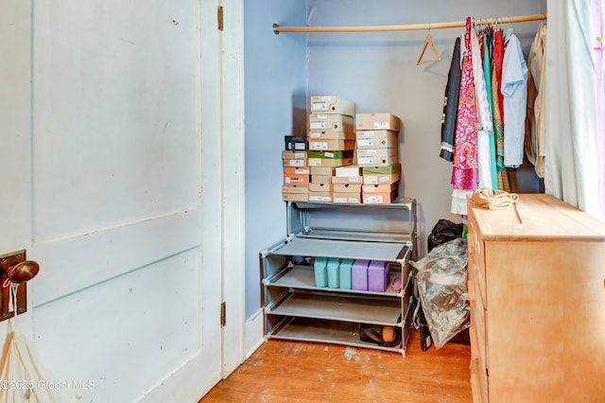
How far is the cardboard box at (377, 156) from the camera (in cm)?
257.6
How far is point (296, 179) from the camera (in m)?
2.719
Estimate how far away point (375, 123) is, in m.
2.557
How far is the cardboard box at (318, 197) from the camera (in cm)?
267.0
